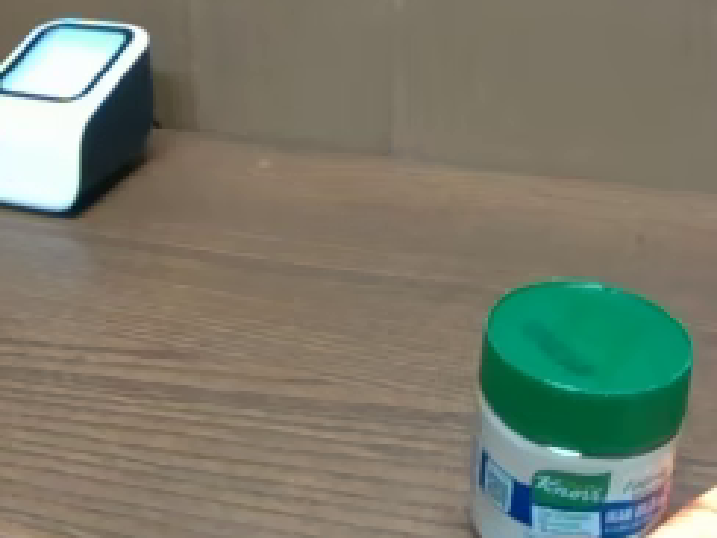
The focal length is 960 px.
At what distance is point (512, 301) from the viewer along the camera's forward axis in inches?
13.07

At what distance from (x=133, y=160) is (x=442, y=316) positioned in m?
0.272

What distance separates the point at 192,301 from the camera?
0.488 metres

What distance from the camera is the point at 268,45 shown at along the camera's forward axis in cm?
64.4

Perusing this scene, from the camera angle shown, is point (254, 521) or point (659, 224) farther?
point (659, 224)

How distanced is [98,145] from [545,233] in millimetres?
272

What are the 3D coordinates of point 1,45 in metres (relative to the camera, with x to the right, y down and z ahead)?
(-0.279, -0.174, 0.713)

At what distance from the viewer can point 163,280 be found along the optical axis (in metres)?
0.504

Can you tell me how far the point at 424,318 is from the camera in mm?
479

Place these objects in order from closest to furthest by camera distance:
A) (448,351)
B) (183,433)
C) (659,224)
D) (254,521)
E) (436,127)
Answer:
(254,521), (183,433), (448,351), (659,224), (436,127)

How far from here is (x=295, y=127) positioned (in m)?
0.669

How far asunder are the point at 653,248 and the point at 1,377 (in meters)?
0.352

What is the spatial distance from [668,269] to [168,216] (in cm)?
28.5

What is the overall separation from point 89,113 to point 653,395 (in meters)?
0.377

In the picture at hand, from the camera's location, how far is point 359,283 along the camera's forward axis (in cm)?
50.6

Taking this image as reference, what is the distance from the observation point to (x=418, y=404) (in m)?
0.421

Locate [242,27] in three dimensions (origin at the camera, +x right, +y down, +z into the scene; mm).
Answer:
(-80, -167, 644)

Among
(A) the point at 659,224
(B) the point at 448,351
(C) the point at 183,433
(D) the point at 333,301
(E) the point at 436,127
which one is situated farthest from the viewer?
(E) the point at 436,127

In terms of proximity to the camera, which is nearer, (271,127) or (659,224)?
(659,224)

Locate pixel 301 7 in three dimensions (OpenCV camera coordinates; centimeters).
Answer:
(-3.9, -17.5, 62.4)

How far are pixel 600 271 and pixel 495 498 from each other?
0.731ft

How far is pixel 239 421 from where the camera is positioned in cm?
40.7

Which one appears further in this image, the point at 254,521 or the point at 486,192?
the point at 486,192
